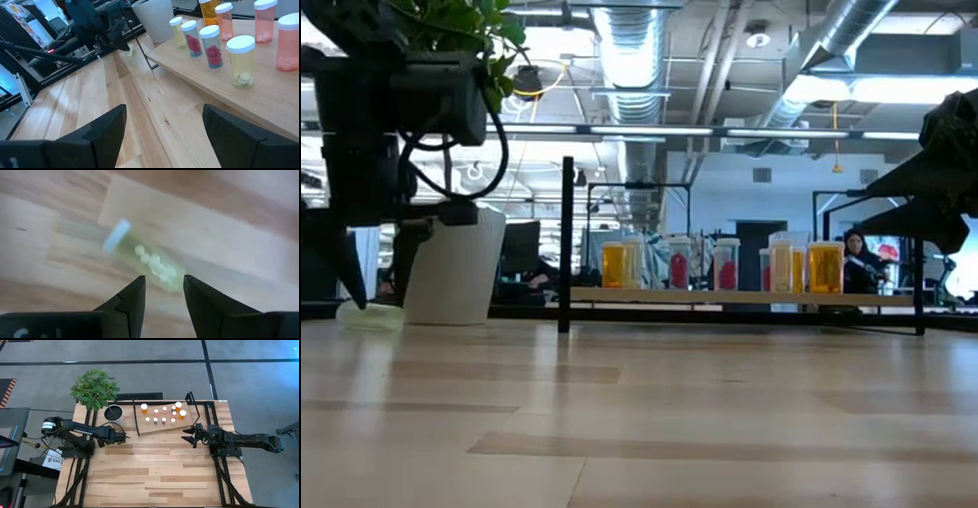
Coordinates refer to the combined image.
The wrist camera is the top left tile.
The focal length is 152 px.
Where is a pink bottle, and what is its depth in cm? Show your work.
Pixel: (289, 42)
Opposite edges: (287, 14), (287, 71)
Apparent span = 71 - 14 = 57 px
Real span ~ 6.5 cm
Distance from the camera = focal length * real span / apparent span = 152 * 6.5 / 57 = 17.3 cm
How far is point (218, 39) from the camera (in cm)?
21.8
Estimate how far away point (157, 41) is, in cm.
54.2
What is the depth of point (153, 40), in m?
0.55
